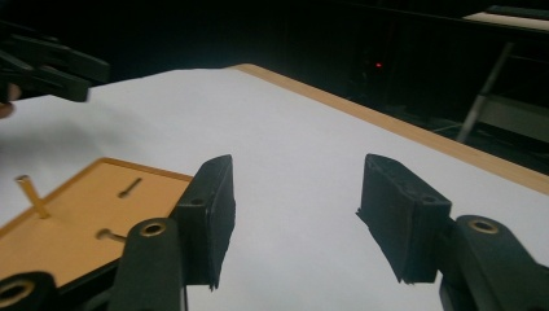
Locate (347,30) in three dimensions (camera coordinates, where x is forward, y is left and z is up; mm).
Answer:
(1493, -392, 664)

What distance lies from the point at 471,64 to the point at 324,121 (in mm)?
1749

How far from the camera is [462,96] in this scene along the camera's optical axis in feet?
5.86

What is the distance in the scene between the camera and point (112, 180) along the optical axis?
27.3cm

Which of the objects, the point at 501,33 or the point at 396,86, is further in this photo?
the point at 396,86

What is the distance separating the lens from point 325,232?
259mm

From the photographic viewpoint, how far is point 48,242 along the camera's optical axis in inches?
8.54

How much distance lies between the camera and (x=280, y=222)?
265 mm

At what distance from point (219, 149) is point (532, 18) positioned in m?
1.29

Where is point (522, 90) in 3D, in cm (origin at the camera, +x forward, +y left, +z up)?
(145.0, -128.9, 33.8)

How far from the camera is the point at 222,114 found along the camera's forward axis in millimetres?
435

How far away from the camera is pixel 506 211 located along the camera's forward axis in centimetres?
29.8

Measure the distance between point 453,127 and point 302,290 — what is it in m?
2.07

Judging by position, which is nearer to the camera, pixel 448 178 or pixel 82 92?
pixel 82 92

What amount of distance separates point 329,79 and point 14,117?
147.9cm

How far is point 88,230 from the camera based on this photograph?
0.742 ft

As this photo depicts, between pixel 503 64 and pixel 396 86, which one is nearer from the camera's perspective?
pixel 503 64
